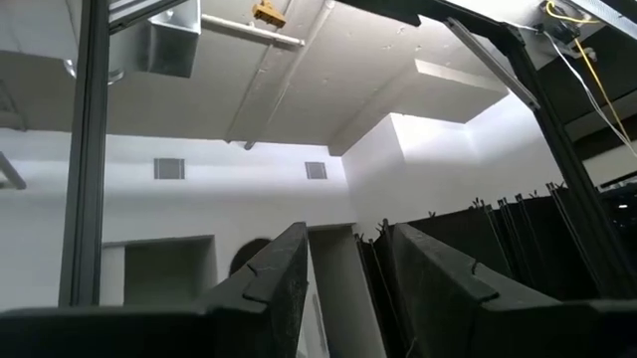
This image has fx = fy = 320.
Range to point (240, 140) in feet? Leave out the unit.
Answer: 11.9
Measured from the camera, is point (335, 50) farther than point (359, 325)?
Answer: no
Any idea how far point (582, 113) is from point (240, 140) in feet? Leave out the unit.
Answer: 11.3
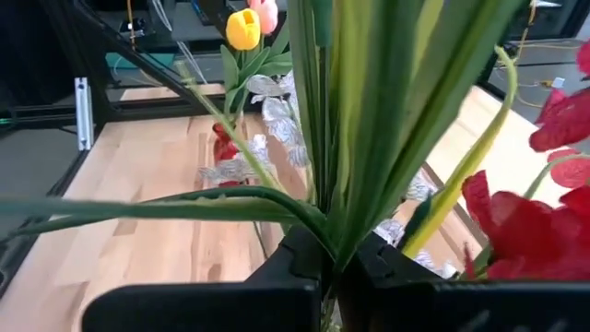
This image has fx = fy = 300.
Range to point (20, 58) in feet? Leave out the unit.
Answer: 6.2
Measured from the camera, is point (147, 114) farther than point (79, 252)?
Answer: yes
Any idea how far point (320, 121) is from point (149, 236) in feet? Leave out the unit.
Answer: 1.4
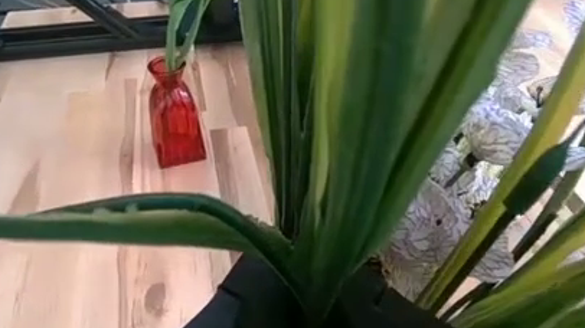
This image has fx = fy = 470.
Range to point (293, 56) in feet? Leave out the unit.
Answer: 0.3
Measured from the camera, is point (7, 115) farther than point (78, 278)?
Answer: yes
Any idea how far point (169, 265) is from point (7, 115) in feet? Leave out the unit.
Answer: 1.0
